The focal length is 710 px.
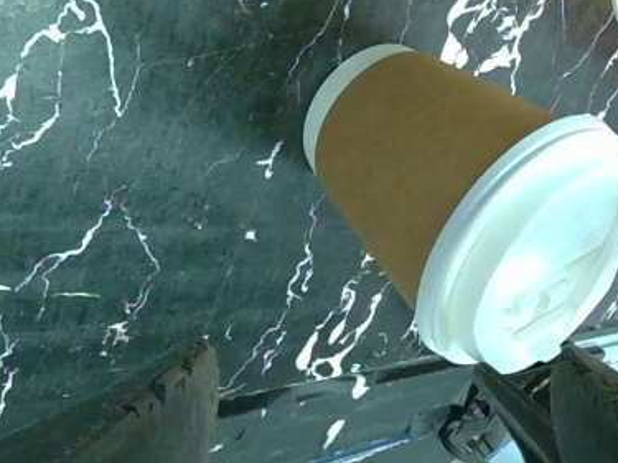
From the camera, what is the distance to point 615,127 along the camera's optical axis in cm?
40.2

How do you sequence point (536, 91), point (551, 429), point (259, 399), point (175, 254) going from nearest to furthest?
point (551, 429)
point (175, 254)
point (536, 91)
point (259, 399)

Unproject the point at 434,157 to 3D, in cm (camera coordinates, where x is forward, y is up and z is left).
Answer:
(21.1, 2.2, -3.8)

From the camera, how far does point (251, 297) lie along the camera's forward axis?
0.312 m

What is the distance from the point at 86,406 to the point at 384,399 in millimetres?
366

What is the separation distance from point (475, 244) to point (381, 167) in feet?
0.152

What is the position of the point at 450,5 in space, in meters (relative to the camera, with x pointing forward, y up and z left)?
(0.273, 0.087, -0.055)

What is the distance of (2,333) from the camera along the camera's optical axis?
0.251 m

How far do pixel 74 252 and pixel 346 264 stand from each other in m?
0.131

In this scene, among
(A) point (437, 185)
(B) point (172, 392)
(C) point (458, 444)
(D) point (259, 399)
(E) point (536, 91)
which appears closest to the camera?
(B) point (172, 392)

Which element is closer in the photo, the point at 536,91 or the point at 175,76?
the point at 175,76

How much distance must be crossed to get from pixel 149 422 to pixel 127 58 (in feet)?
0.447

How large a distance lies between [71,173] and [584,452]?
173mm

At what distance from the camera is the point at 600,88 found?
0.369m

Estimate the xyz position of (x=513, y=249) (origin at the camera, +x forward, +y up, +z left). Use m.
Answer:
(0.196, -0.005, -0.058)

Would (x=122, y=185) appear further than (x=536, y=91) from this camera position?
No

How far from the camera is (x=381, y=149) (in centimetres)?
22.9

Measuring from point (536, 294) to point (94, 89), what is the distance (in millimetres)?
147

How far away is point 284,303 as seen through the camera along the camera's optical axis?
0.328m

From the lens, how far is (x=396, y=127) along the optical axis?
227mm

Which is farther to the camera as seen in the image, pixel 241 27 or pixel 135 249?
pixel 135 249

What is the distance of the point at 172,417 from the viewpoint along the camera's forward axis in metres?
0.118

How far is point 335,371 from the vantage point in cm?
39.0
